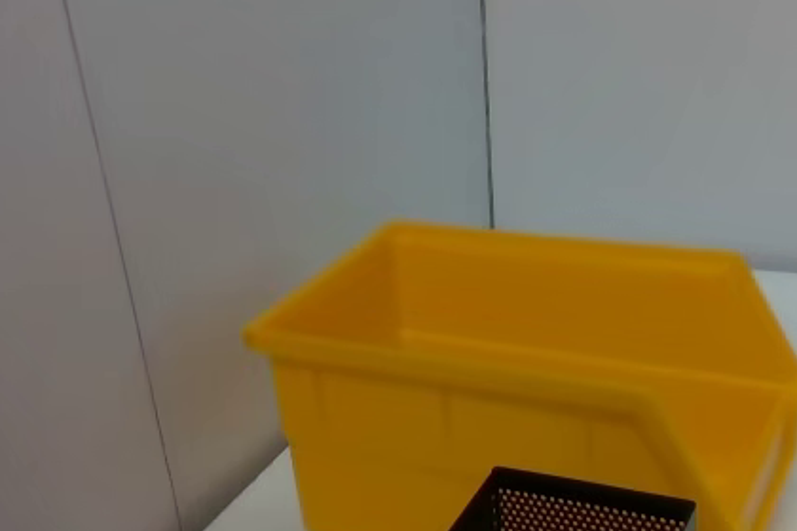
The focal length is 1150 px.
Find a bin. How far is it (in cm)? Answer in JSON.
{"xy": [536, 402], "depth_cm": 45.6}
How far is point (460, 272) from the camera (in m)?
0.590
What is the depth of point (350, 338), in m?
0.574
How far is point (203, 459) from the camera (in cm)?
59.7
